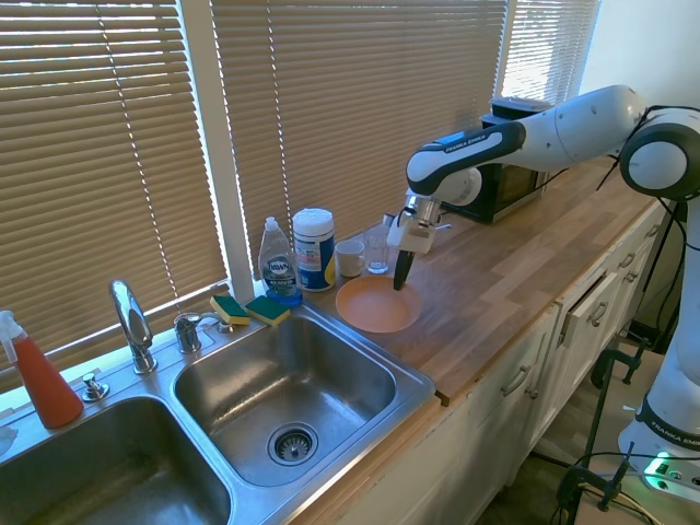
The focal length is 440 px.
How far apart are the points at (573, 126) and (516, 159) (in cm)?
10.2
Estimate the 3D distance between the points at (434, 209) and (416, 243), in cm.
9.0
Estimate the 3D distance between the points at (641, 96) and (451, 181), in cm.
33.3
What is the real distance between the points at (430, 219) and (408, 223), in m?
0.07
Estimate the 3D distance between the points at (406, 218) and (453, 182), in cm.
13.0
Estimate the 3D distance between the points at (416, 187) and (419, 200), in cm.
10.7
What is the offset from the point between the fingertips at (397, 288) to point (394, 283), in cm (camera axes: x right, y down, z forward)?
-0.8, -1.1, -0.5
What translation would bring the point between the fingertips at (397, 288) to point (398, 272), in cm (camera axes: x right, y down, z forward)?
0.1, -3.7, -1.6
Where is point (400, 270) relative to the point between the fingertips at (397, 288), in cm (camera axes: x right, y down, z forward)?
0.6, -4.3, -2.0
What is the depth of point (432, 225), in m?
1.06
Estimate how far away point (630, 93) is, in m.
0.67
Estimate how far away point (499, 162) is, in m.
0.80
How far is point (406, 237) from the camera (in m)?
0.98
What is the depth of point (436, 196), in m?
0.91
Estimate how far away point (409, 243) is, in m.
1.00
